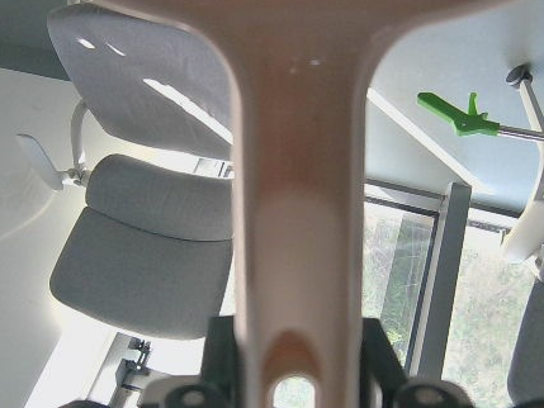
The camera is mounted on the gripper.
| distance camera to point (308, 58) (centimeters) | 12.8 |
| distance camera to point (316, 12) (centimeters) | 13.0 |
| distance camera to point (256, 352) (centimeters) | 13.4 |
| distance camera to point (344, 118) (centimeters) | 12.9 |
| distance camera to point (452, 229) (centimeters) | 160.1 |
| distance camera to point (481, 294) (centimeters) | 174.5 |
